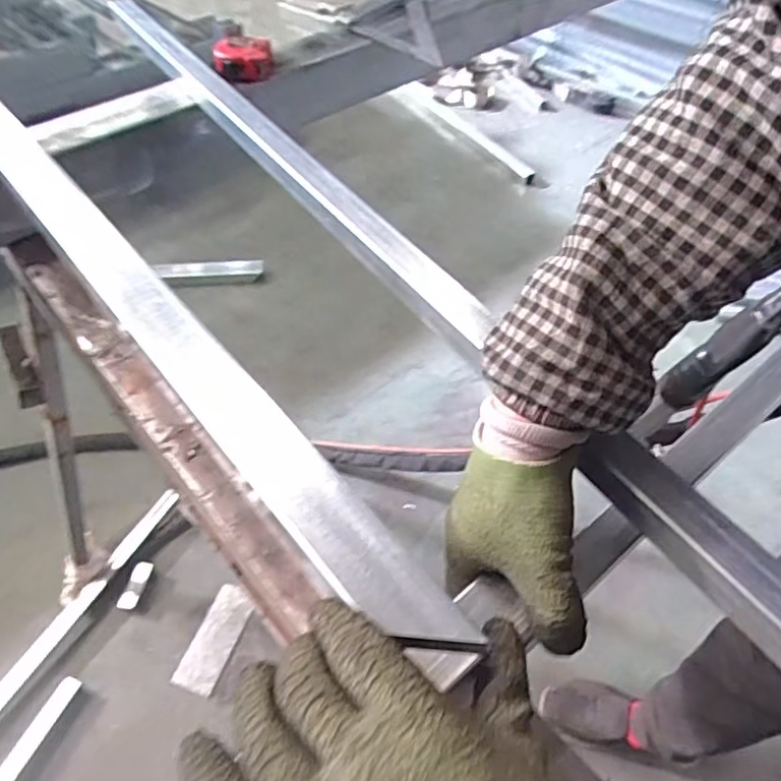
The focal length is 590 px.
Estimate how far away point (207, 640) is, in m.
1.141
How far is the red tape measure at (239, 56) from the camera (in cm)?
76.1
